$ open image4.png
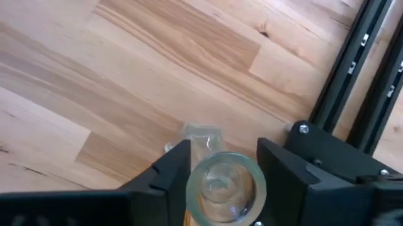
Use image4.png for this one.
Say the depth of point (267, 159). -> 3.4 inches.
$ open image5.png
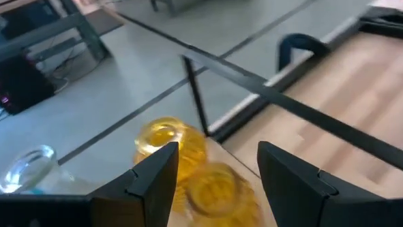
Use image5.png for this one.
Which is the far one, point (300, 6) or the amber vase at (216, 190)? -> Point (300, 6).
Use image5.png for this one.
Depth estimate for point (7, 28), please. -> 92.7 inches.
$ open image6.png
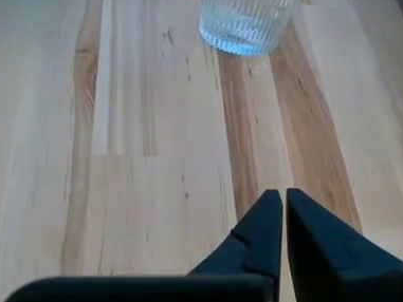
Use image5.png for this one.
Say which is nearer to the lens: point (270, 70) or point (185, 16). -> Point (270, 70).
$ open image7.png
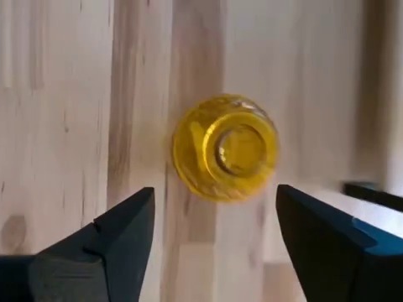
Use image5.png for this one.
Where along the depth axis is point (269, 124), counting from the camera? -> 14.1 inches.
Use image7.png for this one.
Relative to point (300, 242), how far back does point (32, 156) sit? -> 4.2 inches.
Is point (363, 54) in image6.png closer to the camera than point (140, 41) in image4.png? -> No.
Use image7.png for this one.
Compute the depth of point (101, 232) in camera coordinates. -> 2.6 inches.
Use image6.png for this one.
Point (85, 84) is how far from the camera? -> 9.7 inches.
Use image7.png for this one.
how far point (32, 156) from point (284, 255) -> 8.7 inches.
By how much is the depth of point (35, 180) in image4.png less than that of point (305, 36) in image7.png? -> 1.6 inches.
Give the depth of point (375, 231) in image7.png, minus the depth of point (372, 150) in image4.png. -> -6.1 inches.
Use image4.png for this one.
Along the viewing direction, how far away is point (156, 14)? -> 8.4 inches.
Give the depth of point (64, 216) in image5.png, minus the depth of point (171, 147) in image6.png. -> -7.8 inches.
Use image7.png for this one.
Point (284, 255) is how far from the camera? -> 9.5 inches.
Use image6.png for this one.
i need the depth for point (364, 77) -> 11.4 inches.
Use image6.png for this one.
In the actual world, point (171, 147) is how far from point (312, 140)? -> 4.2 inches.
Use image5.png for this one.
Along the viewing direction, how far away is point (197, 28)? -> 111.7 inches.
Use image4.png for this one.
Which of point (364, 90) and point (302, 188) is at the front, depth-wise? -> Point (302, 188).
